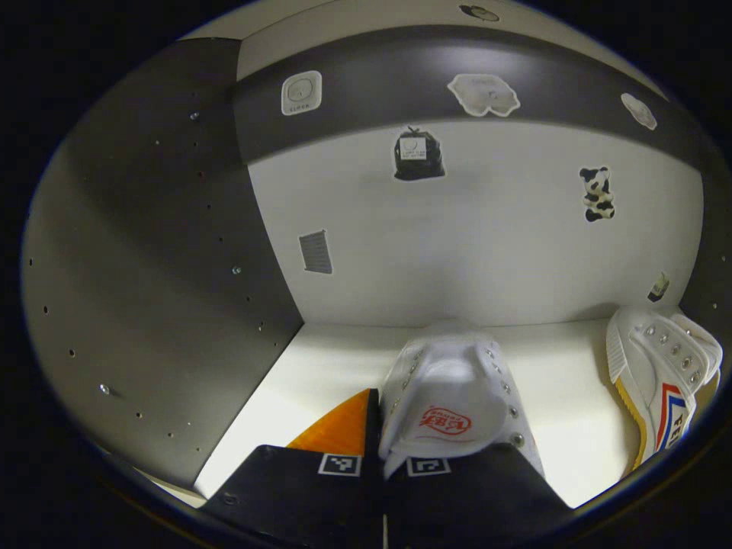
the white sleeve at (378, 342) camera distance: Not in view.
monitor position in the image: Not found.
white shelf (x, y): (322, 366)
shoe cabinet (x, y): (467, 252)
